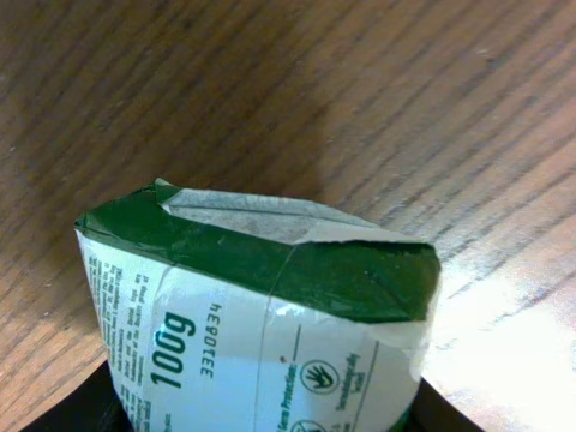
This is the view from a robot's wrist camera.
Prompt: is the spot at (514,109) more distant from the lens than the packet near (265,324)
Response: yes

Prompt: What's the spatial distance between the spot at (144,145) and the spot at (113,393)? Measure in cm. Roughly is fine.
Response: 5 cm

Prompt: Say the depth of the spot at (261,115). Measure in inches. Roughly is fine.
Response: 3 in

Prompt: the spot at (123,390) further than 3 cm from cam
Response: yes

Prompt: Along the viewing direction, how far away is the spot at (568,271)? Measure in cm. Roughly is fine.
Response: 9 cm

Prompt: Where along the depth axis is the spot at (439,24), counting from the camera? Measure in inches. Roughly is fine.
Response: 3 in

